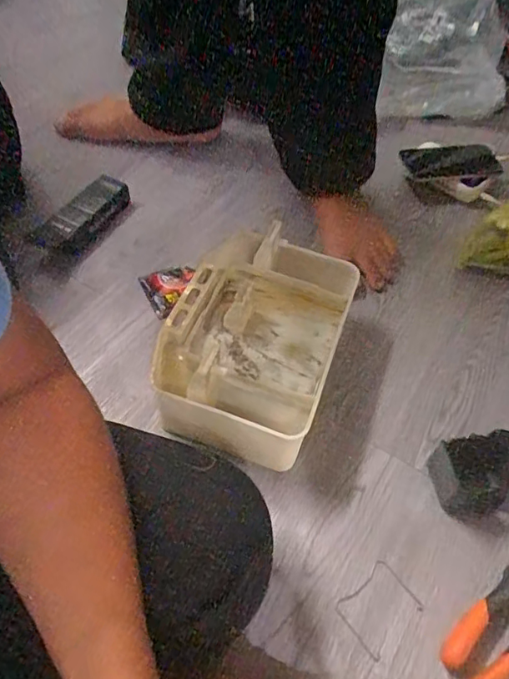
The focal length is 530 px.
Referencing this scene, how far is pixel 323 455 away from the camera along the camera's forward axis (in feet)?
1.87

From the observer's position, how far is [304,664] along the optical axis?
1.486 ft

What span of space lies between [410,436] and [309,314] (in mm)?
175

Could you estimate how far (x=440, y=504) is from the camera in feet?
1.77

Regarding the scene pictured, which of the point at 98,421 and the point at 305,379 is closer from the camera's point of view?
the point at 98,421

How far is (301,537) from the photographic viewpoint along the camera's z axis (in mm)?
509

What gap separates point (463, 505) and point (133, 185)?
0.67 metres

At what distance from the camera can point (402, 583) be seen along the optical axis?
1.596 ft

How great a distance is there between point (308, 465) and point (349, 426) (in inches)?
2.56

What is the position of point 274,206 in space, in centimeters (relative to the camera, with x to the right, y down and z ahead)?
(3.0, -19.8, 78.2)

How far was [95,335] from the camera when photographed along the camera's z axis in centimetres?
66.5

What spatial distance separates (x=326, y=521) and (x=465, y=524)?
0.462 ft

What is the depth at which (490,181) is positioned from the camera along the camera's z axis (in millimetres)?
795

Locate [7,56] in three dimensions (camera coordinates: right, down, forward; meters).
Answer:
(-0.396, -0.453, 0.840)

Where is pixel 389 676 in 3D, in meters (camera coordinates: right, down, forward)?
(0.114, 0.285, 0.445)

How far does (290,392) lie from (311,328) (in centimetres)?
8.9

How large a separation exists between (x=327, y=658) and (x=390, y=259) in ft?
1.68

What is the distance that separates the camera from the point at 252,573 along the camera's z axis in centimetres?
39.8

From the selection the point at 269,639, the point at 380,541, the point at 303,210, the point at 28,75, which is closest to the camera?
the point at 269,639

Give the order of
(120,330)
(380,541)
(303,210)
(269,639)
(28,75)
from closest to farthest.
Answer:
(269,639) < (380,541) < (120,330) < (303,210) < (28,75)

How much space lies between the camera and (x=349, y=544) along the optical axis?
507 mm

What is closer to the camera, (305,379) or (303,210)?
(305,379)

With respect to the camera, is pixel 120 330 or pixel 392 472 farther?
pixel 120 330
